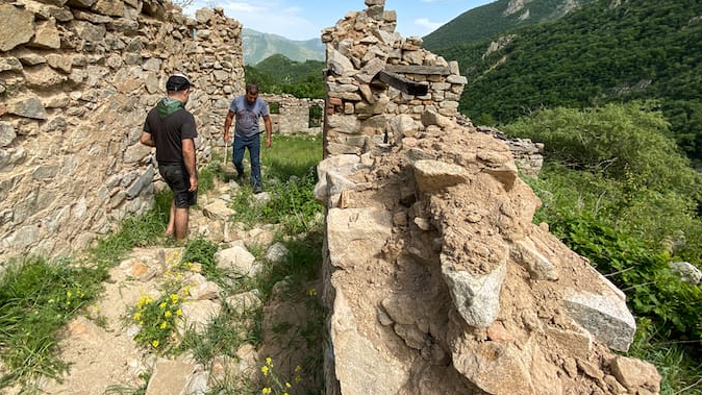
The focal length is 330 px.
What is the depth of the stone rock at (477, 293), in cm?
133.1
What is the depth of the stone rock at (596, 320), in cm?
150.0
